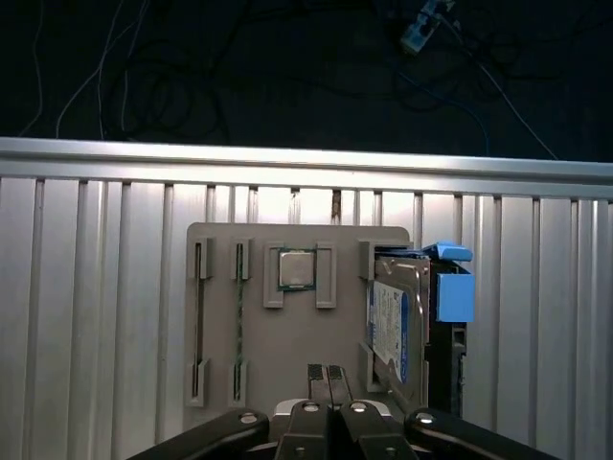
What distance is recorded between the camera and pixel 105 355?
0.35 meters

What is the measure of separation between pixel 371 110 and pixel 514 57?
515 mm

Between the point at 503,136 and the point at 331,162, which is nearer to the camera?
the point at 331,162

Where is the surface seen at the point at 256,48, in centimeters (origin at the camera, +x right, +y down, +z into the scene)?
(-16.1, -59.6, 120.3)

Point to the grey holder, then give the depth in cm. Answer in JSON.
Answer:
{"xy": [298, 335], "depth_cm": 35.1}

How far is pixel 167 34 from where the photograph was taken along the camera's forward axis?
47.23 inches

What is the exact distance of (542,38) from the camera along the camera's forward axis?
1238 millimetres

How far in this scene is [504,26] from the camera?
1.24m

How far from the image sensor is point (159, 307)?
354 millimetres

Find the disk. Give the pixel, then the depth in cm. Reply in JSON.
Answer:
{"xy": [395, 327], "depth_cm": 26.4}

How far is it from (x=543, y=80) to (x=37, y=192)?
4.737 ft

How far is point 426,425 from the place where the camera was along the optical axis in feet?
0.35

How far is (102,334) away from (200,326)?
95 mm

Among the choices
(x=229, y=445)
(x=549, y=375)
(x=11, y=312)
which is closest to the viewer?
(x=229, y=445)

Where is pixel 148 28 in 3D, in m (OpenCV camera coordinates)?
(-0.505, -0.662, 1.200)

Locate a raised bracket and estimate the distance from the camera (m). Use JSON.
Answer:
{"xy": [364, 260], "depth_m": 0.336}

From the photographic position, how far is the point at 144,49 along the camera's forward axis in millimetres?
1198

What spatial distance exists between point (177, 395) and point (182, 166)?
21.6cm

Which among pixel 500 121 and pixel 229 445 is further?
pixel 500 121

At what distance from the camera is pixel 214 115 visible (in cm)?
119.6
